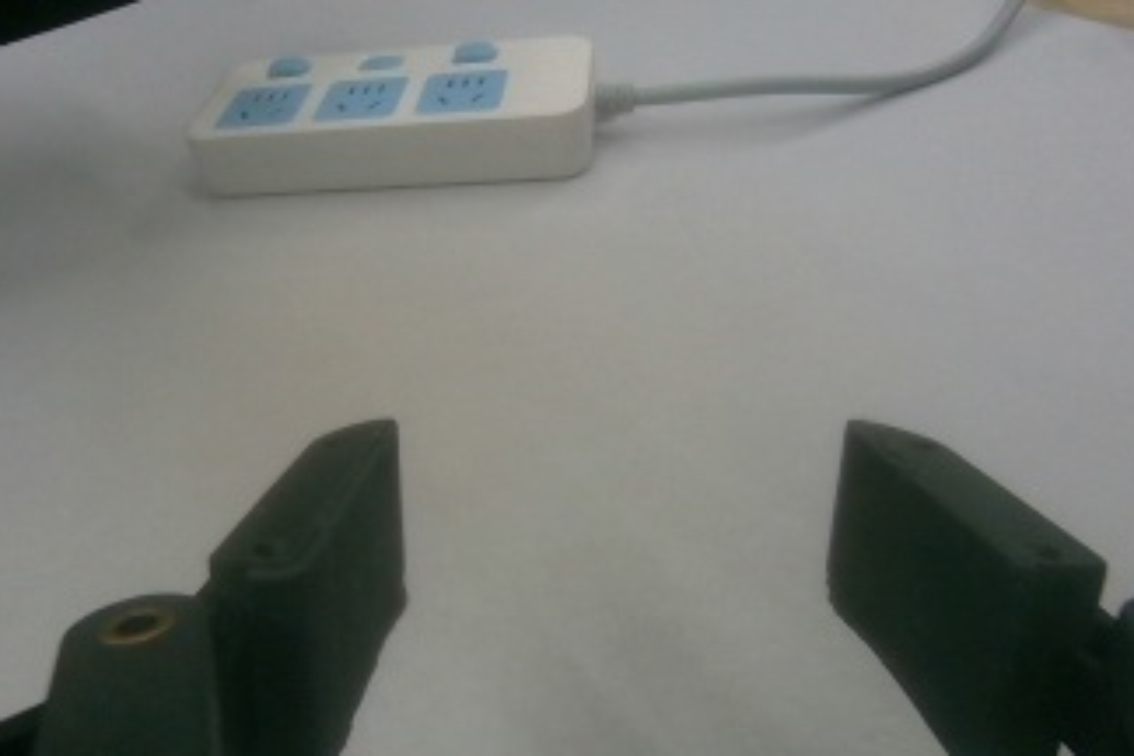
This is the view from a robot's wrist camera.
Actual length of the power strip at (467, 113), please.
The real-world length of the power strip at (467, 113) comes to approximately 0.162 m.

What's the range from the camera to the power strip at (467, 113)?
The camera sees the power strip at (467, 113) at a depth of 0.286 m.

